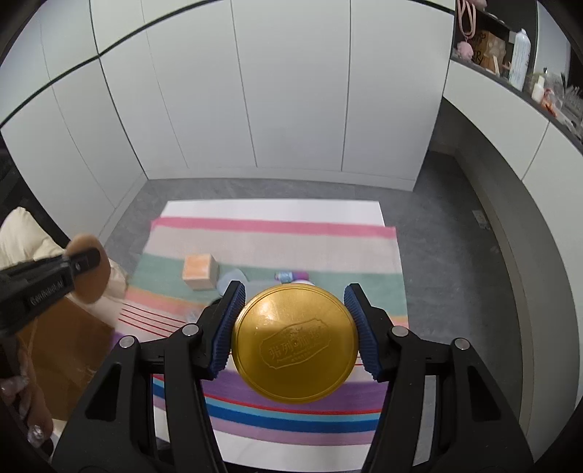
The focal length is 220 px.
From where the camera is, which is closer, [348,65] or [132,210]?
[348,65]

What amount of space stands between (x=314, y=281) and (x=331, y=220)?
148 millimetres

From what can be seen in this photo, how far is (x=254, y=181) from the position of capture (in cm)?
128.0

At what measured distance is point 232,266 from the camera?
0.416 meters

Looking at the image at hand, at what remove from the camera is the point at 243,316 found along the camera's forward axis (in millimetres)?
93

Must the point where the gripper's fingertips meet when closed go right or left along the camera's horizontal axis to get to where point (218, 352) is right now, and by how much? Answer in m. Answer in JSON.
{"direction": "left", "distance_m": 0.028}

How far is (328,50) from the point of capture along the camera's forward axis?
0.679 metres

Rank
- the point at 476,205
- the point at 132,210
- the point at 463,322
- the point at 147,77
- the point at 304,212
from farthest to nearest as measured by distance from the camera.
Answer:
the point at 132,210, the point at 476,205, the point at 147,77, the point at 463,322, the point at 304,212

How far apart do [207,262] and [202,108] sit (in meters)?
0.944

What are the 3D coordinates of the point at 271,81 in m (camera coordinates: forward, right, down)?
(0.826, -0.092, -0.647)

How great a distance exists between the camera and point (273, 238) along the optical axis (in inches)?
17.84

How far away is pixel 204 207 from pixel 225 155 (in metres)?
0.782

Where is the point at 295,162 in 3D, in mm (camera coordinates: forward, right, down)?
(1167, 18, -362)

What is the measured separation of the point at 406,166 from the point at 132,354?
1.261 meters

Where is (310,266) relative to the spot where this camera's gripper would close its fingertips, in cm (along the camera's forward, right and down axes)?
(27.8, 3.3, 3.1)

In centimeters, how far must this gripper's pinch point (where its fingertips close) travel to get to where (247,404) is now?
27.1

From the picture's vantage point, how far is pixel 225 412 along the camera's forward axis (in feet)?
0.816

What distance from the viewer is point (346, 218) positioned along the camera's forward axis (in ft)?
1.561

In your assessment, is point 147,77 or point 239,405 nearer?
point 239,405

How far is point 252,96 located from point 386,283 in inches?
37.24

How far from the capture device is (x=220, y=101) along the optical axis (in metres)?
0.921

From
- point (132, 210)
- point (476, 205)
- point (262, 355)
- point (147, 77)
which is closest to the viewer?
point (262, 355)

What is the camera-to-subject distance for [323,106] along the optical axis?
892 mm

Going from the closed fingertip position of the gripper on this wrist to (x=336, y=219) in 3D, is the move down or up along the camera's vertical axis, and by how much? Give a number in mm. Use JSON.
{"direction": "up", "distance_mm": 59}

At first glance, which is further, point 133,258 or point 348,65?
point 133,258

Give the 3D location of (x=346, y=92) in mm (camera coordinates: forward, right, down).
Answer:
(819, 234, -589)

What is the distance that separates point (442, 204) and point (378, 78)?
79.3 centimetres
